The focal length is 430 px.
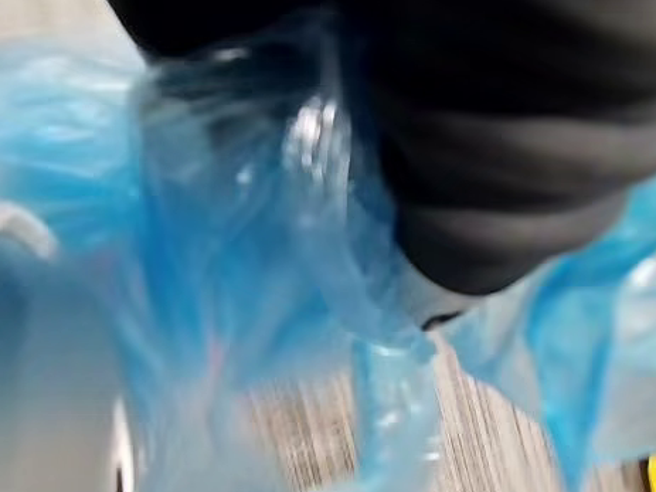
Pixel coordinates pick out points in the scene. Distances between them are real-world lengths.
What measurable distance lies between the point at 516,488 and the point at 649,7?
80.8cm

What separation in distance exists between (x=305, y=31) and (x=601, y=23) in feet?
0.147

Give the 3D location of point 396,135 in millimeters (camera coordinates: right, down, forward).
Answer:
(10, -16, 64)

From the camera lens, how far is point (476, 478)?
0.646 meters

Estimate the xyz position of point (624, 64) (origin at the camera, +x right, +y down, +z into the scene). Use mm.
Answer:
(32, -20, 48)

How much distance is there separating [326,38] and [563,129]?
0.131 ft

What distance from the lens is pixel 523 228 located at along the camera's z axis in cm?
6.2

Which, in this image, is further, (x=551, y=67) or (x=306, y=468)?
(x=306, y=468)

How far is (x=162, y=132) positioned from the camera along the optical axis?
0.309 feet

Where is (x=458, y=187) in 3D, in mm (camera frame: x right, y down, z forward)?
(19, -8, 62)

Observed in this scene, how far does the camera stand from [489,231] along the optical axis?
0.207ft

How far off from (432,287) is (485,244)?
14mm

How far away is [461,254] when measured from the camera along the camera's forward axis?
6.7 centimetres

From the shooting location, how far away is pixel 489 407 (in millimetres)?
677

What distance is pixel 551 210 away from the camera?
0.198 feet

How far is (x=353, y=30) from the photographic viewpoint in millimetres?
66

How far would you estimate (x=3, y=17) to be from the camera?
19.36 inches

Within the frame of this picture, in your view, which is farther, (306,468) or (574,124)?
(306,468)

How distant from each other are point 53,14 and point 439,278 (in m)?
0.613
